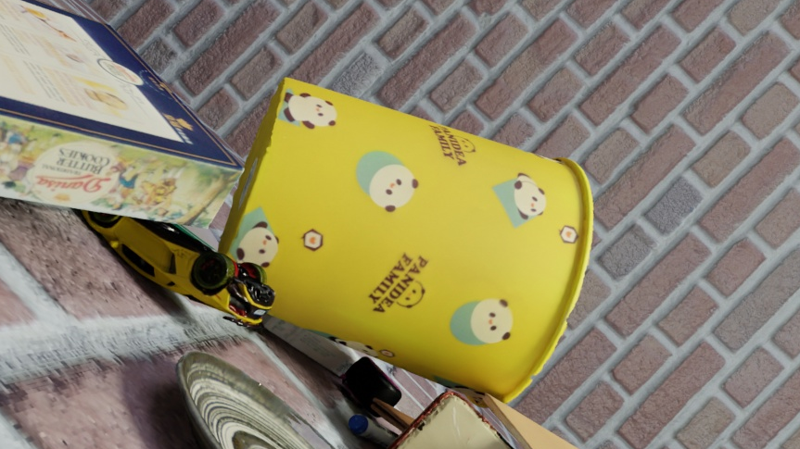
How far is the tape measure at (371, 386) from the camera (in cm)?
81.1
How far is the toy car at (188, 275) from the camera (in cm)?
56.3
